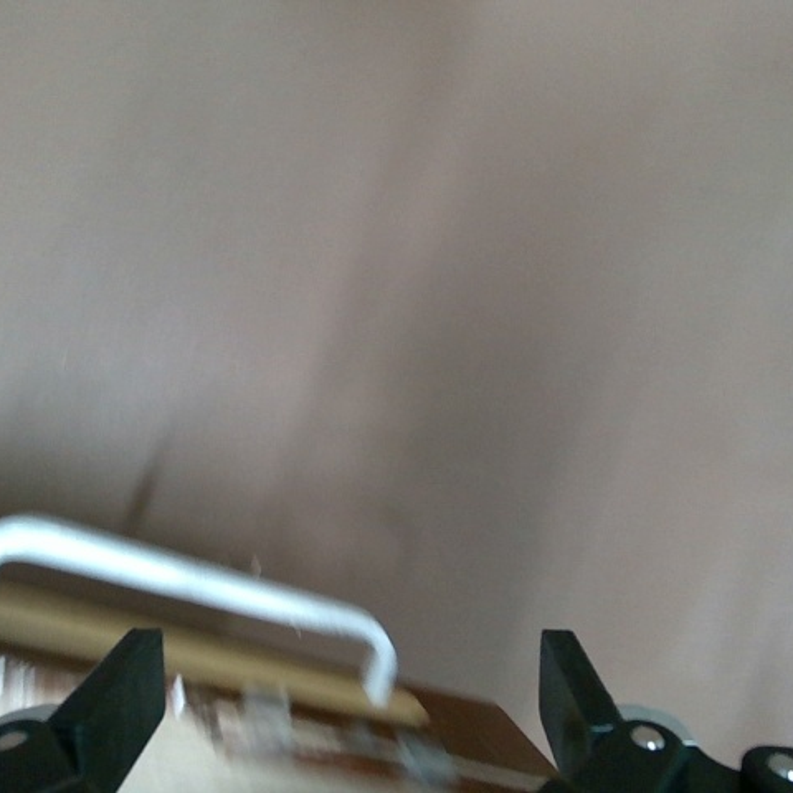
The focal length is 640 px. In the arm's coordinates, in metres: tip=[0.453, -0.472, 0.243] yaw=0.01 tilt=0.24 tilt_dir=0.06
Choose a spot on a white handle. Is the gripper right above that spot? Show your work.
White handle: pixel (42, 541)
Where the gripper would land: (283, 474)
Error right in the image ≈ -0.117 m
Error up in the image ≈ -0.008 m
Image right, in the arm's axes = (cos(yaw), sin(yaw)) = (cos(0.01), sin(0.01)) = (1.000, 0.010)
Image up, in the arm's axes = (-sin(yaw), cos(yaw)) = (-0.010, 1.000)
Move = error right × image right + error up × image up = -0.117 × (1.000, 0.010) + (-0.008) × (-0.010, 1.000) = (-0.117, -0.009) m
Target = tip + move = (0.453, -0.472) + (-0.117, -0.009) = (0.336, -0.481) m
Distance to move = √((-0.117)² + (-0.009)²) = 0.117 m
Lined up (within 0.02 m)? 0.117 ≥ 0.02, so no
